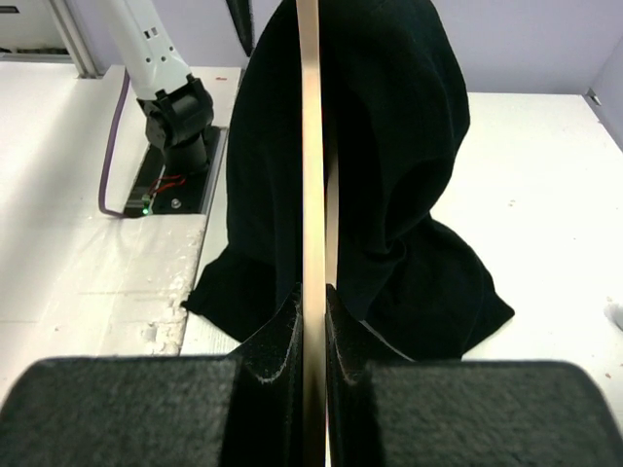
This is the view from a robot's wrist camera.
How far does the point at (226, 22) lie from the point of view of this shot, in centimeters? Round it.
71 centimeters
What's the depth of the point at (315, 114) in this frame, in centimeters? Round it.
13 centimeters
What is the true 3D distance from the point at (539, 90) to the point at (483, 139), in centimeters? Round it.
27 centimeters
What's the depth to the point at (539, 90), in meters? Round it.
0.82 meters
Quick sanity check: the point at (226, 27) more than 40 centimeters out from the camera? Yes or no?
yes
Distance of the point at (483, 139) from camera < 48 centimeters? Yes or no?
no
